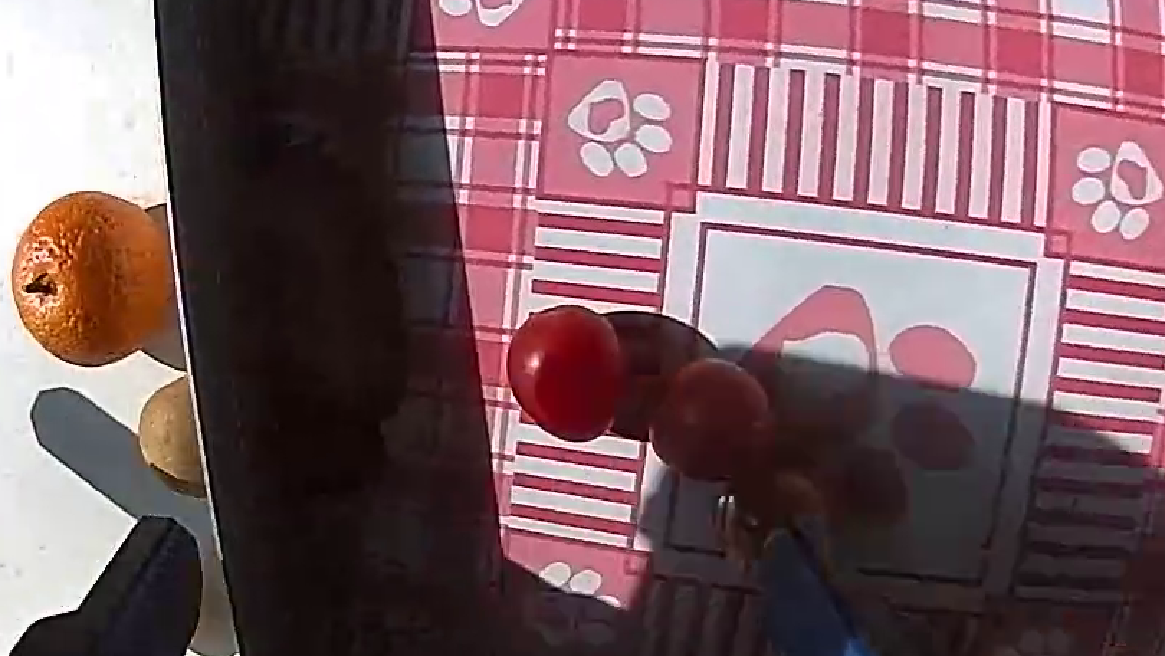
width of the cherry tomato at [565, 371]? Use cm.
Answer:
2.0
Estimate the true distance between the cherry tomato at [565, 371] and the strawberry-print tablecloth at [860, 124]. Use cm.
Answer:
7.0
